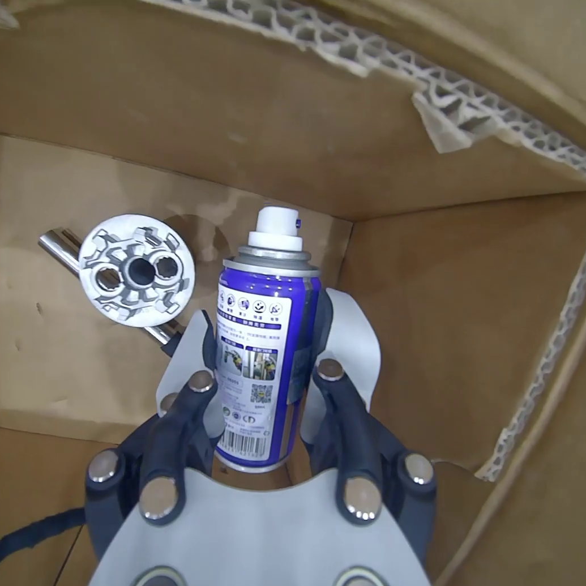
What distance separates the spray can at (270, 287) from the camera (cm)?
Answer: 9.6 centimeters
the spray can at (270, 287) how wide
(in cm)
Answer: 3.7 centimeters
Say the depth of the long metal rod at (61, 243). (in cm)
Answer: 16.4 centimeters
